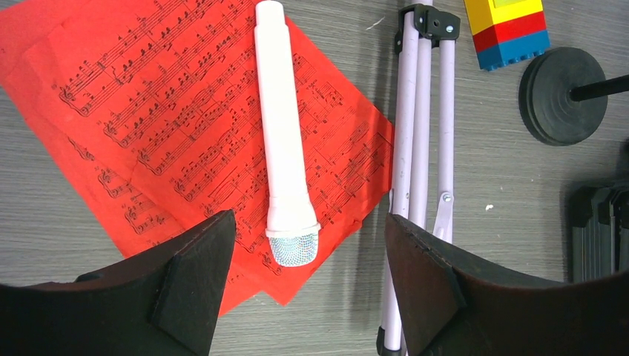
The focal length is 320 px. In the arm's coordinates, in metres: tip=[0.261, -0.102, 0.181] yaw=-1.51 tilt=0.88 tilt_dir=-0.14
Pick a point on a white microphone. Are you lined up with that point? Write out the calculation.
White microphone: pixel (294, 228)
Going straight down, the gripper lands at: (274, 197)
Offset right in the picture ≈ 0.016 m
Offset up in the picture ≈ -0.025 m
Picture right, in the arm's axes = (cos(yaw), sin(yaw)) = (cos(-1.51), sin(-1.51)) = (0.061, -0.998)
Picture up, in the arm's axes = (-sin(yaw), cos(yaw)) = (0.998, 0.061)
Move = offset right · picture right + offset up · picture up = 0.016 · (0.061, -0.998) + (-0.025) · (0.998, 0.061) = (-0.024, -0.017) m
Target = tip + move = (0.261, -0.102) + (-0.024, -0.017) = (0.237, -0.119) m
Distance to move = √((-0.024)² + (-0.017)²) = 0.029 m
Lined up (within 0.02 m)? 0.029 ≥ 0.02, so no
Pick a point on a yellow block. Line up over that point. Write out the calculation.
Yellow block: pixel (486, 15)
Going straight down, the gripper lands at: (274, 197)
Offset right in the picture ≈ 0.218 m
Offset up in the picture ≈ 0.183 m
Picture right, in the arm's axes = (cos(yaw), sin(yaw)) = (cos(-1.51), sin(-1.51)) = (0.061, -0.998)
Picture up, in the arm's axes = (-sin(yaw), cos(yaw)) = (0.998, 0.061)
Move = offset right · picture right + offset up · picture up = 0.218 · (0.061, -0.998) + 0.183 · (0.998, 0.061) = (0.196, -0.206) m
Target = tip + move = (0.261, -0.102) + (0.196, -0.206) = (0.457, -0.308) m
Distance to move = √(0.196² + (-0.206)²) = 0.284 m
Lined up already (within 0.02 m)? 0.284 ≥ 0.02, so no
